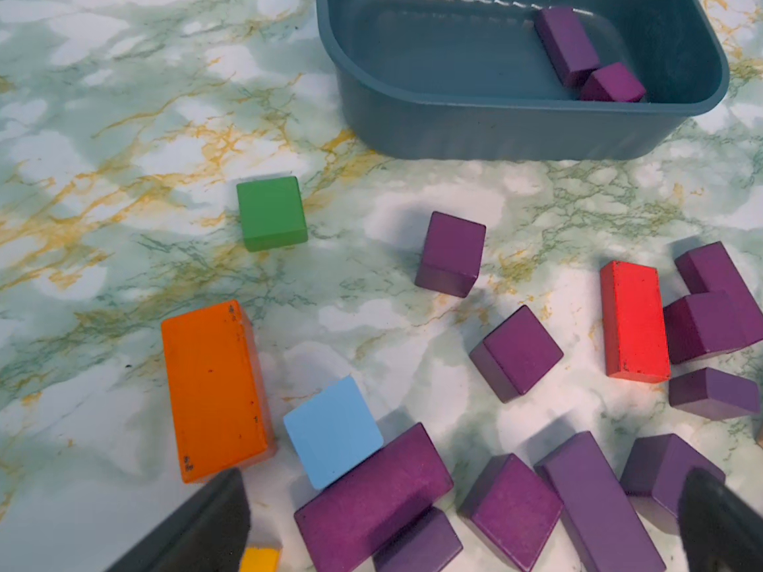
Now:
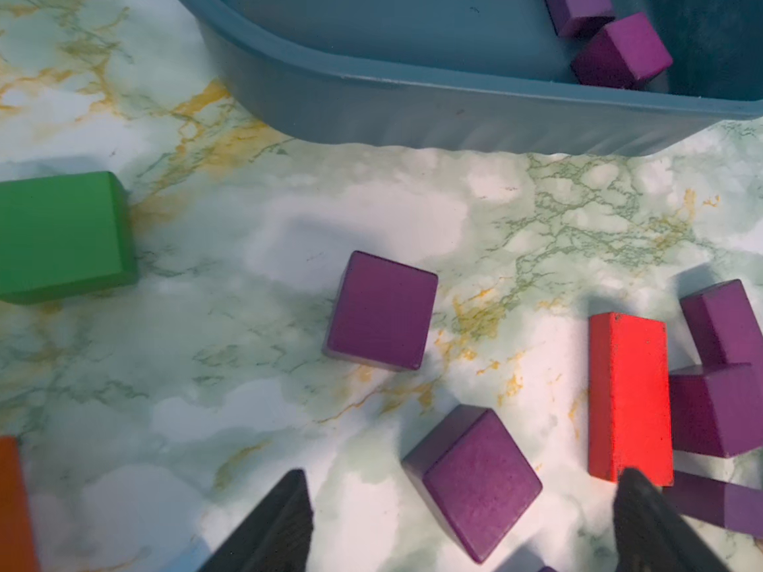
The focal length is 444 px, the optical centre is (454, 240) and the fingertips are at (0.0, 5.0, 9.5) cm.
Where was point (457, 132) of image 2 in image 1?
[493, 144]
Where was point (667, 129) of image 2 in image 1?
[638, 131]
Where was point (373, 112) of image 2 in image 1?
[438, 131]
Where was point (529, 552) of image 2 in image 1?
[564, 424]
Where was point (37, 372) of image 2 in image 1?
[258, 288]
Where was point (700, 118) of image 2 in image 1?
[657, 119]
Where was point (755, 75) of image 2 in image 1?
[703, 89]
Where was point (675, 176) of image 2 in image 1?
[665, 175]
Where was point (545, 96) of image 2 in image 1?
[547, 107]
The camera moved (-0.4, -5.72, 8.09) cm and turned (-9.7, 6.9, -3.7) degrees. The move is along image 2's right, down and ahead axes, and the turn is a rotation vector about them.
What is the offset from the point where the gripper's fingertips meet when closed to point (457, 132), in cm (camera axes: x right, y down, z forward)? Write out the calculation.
Same point in image 1: (493, 144)
Lens distortion: small
Without the rotation = (493, 144) rotated by (9.7, -6.9, 3.7) degrees = (449, 63)
Disparity in y = 63 - 132 = -69 px
Pixels from centre = 63 - 240 = -177 px
Depth = (focal length · move down - pixels from centre · move ahead) / disparity = (444 · (-5.72) - (-177) · 8.09) / (-69) = (-2539.68 - (-1431.93)) / (-69) = -1107.75 / (-69) = 16.1 cm
Right of the camera ≈ 0.1 cm
Down from the camera ≈ -3.7 cm
Offset = (right, down, depth) - fingertips = (0.1, -3.7, 16.1) - (0.0, 5.0, 9.5) = (0.1, -8.7, 6.6) cm
Between the fingers? no
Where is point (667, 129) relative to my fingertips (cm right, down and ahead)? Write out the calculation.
Same point in image 1: (638, 131)
Lens distortion: small
Without the rotation = (638, 131) rotated by (9.7, -6.9, 3.7) degrees = (595, 65)
Disparity in x = 595 - 667 = -72 px
Pixels from centre = 595 - 454 = 141 px
Depth = (focal length · move right - pixels from centre · move ahead) / disparity = (444 · (-0.4) - 141 · 8.09) / (-72) = (-177.6 - 1140.69) / (-72) = -1318.29 / (-72) = 18.3 cm
Right of the camera ≈ 8.8 cm
Down from the camera ≈ -4.3 cm
Offset = (right, down, depth) - fingertips = (8.8, -4.3, 18.3) - (0.0, 5.0, 9.5) = (8.8, -9.3, 8.8) cm
Between the fingers? no
